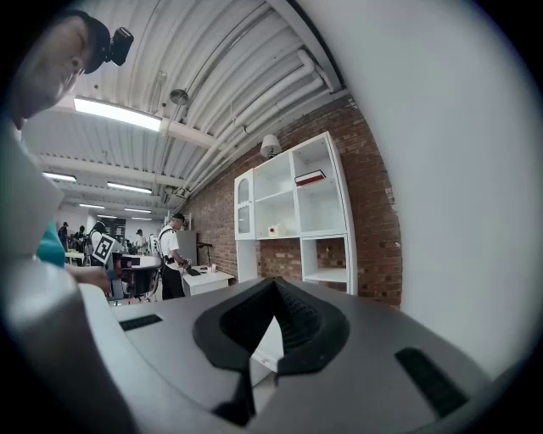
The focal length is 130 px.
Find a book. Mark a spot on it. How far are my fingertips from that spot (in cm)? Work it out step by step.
Where the fingertips would meet: at (265, 275), depth ≈ 10.7 cm
Book: at (310, 177), depth ≈ 72.1 cm
Ahead = object depth - fingertip depth = 72.1 - 10.7 = 61.4 cm
Right of the fingertips ≈ 22.0 cm
Down from the fingertips ≈ -27.5 cm
Straight-line distance = sqrt(ahead^2 + right^2 + down^2) = sqrt(61.4^2 + 22.0^2 + (-27.5)^2) = 70.8 cm
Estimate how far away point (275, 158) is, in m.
0.999
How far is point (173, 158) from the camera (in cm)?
224.5
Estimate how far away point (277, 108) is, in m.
1.076
